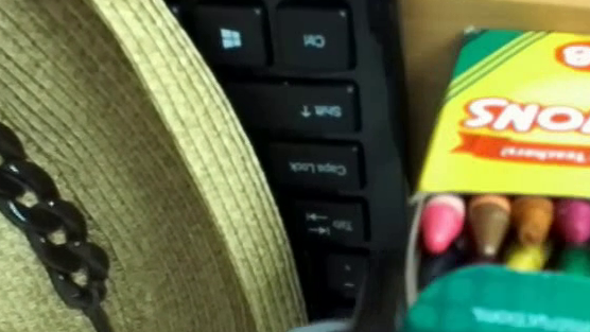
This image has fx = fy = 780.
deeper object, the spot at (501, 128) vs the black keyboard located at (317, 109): The black keyboard located at (317, 109)
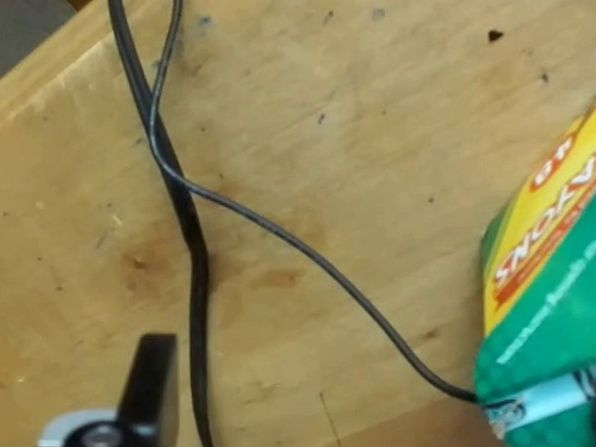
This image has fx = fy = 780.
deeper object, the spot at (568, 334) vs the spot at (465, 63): The spot at (465, 63)
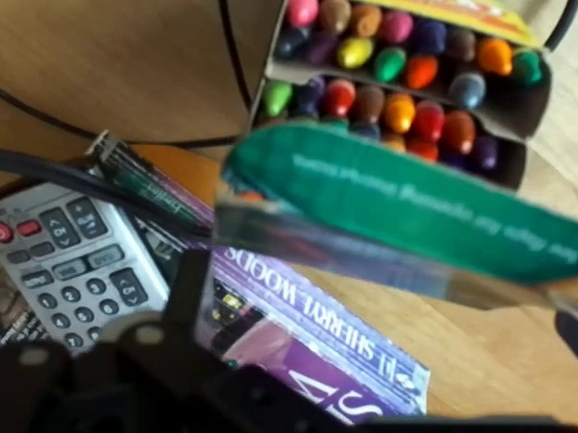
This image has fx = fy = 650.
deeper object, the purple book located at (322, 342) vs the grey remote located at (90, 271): The purple book
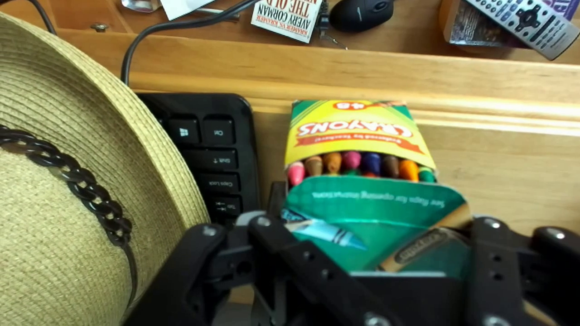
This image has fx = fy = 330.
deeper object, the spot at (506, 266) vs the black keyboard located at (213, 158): The black keyboard located at (213, 158)
